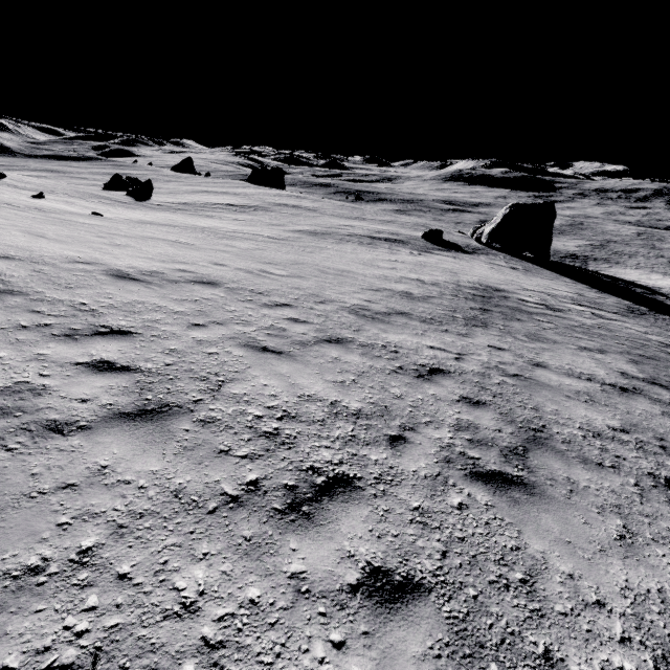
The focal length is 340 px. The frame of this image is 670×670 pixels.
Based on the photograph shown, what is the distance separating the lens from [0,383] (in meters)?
3.62

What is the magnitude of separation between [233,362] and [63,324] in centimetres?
259

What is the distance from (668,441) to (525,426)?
359 centimetres

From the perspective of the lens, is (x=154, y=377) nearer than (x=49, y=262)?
Yes

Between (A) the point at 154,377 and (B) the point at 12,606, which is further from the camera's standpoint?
(A) the point at 154,377

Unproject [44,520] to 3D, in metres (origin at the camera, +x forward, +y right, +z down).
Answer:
(2.49, -2.16, 1.38)

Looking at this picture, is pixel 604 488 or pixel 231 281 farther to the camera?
pixel 231 281

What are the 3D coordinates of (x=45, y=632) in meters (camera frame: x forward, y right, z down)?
(1.96, -1.70, 1.75)

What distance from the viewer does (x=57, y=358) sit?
14.0 ft

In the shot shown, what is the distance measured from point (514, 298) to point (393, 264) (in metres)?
6.81

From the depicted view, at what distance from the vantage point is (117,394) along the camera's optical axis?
3.97m

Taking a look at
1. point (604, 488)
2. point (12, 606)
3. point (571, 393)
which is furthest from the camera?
point (571, 393)

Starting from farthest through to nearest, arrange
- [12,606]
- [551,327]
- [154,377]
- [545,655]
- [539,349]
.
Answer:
[551,327] > [539,349] > [154,377] > [545,655] > [12,606]

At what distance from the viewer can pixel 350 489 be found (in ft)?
11.9

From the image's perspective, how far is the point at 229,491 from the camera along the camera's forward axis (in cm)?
318

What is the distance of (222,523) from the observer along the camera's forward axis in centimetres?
288

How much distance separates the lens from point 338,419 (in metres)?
4.73

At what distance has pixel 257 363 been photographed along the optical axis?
18.1ft

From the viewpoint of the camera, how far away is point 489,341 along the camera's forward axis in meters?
10.2

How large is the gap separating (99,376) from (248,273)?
7430 mm

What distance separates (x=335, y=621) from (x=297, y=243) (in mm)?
21226

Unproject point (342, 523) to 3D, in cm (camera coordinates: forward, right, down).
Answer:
(321, 8, 181)

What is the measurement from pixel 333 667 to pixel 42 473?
8.91ft
